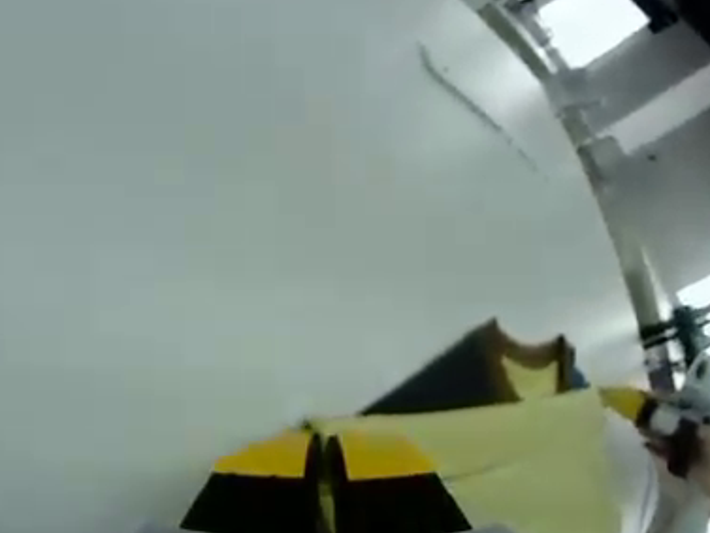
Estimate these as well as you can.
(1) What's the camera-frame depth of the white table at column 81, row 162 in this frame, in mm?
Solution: 105
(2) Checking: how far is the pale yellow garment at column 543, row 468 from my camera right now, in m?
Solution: 0.194
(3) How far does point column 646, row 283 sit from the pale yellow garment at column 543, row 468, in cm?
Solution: 218.4
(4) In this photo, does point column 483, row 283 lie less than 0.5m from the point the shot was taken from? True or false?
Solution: true
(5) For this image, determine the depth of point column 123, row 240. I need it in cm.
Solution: 10.8
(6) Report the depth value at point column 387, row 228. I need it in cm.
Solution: 20.1
